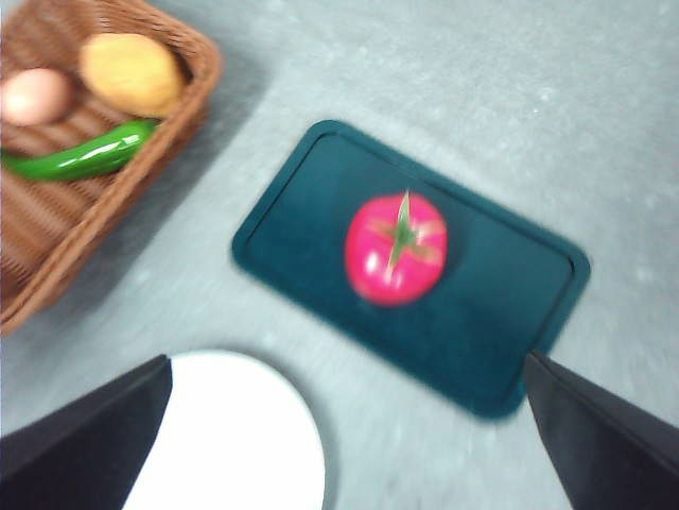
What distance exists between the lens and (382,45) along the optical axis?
0.448 m

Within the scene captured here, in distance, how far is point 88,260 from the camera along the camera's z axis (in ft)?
1.366

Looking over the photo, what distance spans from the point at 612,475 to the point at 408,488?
301mm

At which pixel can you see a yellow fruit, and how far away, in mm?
(133, 72), 376 mm

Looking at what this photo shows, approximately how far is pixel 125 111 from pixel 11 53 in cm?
11.2

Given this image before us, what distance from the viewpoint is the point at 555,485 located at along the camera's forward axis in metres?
0.351

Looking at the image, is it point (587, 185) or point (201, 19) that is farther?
point (201, 19)

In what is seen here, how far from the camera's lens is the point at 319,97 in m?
0.440

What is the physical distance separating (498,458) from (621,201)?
230 millimetres

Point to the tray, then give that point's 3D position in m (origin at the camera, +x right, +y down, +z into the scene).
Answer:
[509, 320], at (0.127, 0.053, 0.378)

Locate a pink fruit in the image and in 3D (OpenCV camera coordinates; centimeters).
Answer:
(34,96), at (-26.1, -13.1, 39.9)

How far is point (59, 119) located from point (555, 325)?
460 millimetres

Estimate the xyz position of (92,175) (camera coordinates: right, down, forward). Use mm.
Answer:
(-217, -66, 409)

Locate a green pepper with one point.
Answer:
(80, 158)

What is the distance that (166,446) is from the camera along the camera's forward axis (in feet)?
1.224

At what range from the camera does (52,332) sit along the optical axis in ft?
1.329

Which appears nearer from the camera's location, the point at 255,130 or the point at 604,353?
the point at 604,353

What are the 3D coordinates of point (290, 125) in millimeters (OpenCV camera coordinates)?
(-53, -116, 435)

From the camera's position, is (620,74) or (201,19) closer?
(620,74)

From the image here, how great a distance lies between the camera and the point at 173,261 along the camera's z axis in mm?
412

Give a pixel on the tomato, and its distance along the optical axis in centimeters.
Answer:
(395,248), 33.2 centimeters

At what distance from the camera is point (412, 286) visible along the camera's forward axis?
339mm
